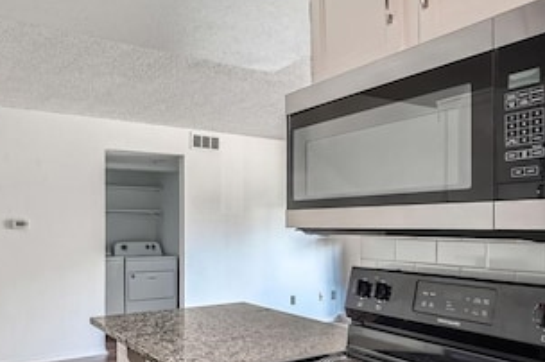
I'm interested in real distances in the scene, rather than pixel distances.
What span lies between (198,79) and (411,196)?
8.97ft

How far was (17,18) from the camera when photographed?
2.22m

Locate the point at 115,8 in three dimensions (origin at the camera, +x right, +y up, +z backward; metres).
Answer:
(-0.67, 0.72, -2.11)

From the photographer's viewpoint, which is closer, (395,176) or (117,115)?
(395,176)

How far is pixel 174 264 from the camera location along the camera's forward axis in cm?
562

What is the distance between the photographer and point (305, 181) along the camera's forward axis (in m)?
1.51

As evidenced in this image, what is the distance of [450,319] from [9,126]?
4258 millimetres

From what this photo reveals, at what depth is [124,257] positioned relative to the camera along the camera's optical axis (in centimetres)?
542

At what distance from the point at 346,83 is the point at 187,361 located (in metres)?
0.91

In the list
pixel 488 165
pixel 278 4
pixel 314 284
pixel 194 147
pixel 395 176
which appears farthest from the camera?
pixel 314 284

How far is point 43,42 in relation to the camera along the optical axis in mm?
2823

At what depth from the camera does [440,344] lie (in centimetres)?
134

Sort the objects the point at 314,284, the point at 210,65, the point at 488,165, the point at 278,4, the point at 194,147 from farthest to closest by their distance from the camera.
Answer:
the point at 314,284 → the point at 194,147 → the point at 210,65 → the point at 278,4 → the point at 488,165

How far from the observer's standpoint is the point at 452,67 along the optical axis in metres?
1.12

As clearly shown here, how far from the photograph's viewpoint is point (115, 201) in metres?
6.86

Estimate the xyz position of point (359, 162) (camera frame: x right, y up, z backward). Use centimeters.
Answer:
(22, 4, -132)

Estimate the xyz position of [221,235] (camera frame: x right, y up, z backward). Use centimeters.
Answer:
(-62, -66, -581)

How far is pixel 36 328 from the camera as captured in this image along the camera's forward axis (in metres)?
4.39

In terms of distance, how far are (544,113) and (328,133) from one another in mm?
566

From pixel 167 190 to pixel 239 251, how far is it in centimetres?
134

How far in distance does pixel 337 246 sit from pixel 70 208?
3778mm

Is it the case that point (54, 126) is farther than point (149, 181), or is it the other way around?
point (149, 181)

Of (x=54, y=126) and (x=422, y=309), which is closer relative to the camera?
(x=422, y=309)
